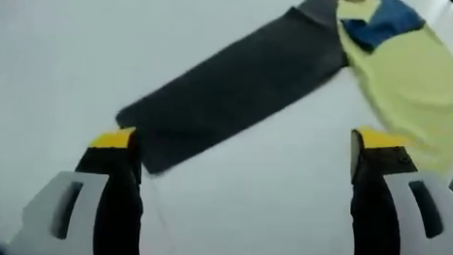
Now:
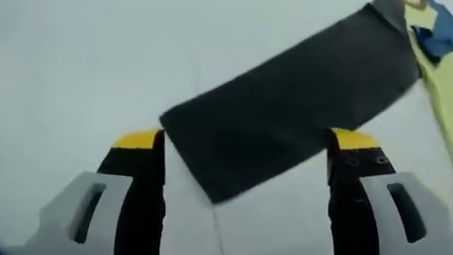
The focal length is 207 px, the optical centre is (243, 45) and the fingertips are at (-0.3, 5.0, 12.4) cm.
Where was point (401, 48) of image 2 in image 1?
[326, 41]
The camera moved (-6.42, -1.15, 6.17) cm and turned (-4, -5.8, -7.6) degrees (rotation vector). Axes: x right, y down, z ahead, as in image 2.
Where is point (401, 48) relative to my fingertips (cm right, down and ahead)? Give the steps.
In image 1: (326, 41)
Lens distortion: too large to triangulate
Depth by eye ≈ 23.6 cm
Right of the camera ≈ 23.1 cm
Down from the camera ≈ 0.4 cm
From the fingertips = (right, down, depth) - fingertips = (23.1, 0.4, 23.6) - (-0.3, 5.0, 12.4) = (23.4, -4.6, 11.2) cm
Between the fingers? no
